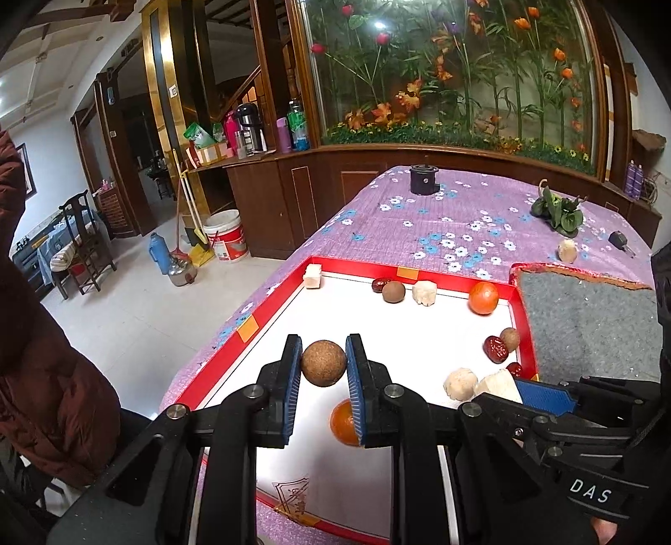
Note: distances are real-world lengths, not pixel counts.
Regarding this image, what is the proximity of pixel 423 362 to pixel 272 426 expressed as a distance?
0.174 m

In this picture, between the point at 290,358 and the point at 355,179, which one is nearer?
the point at 290,358

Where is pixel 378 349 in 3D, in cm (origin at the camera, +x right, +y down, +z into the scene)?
(5.0, 6.7, 22.4)

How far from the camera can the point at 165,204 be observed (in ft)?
12.050

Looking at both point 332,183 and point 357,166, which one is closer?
point 357,166

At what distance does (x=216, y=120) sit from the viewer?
1722 millimetres

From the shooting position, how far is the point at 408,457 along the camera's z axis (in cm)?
5.0

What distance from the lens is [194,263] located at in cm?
194.0

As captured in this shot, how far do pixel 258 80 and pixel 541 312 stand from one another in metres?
1.843

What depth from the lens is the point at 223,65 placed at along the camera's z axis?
2.626 metres

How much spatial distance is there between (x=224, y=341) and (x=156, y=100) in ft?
7.728

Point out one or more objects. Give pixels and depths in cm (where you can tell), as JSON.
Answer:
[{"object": "pale chunk", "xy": [567, 250]}, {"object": "black cylinder", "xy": [424, 179], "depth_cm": 51.6}, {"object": "brown round fruit", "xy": [324, 368], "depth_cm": 10.2}, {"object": "red-rimmed white tray", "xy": [252, 323], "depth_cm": 24.1}]

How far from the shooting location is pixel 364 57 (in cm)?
102.4

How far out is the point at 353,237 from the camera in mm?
409

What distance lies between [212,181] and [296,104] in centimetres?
101.8

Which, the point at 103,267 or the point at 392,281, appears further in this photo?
the point at 103,267

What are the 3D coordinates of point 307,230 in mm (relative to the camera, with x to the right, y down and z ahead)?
(-103, -290, 1683)

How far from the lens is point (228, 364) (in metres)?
0.213
